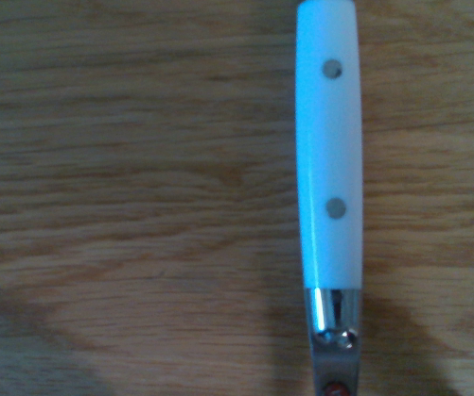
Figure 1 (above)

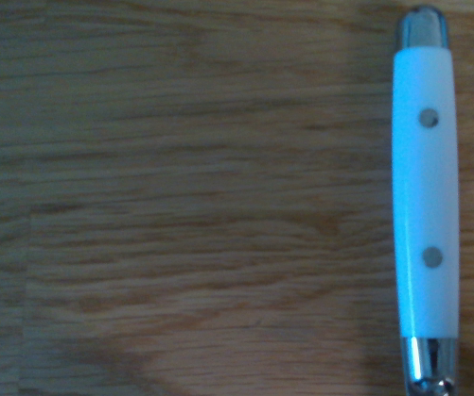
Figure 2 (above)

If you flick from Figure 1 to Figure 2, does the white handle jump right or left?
Right.
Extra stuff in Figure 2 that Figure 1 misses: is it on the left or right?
Left.
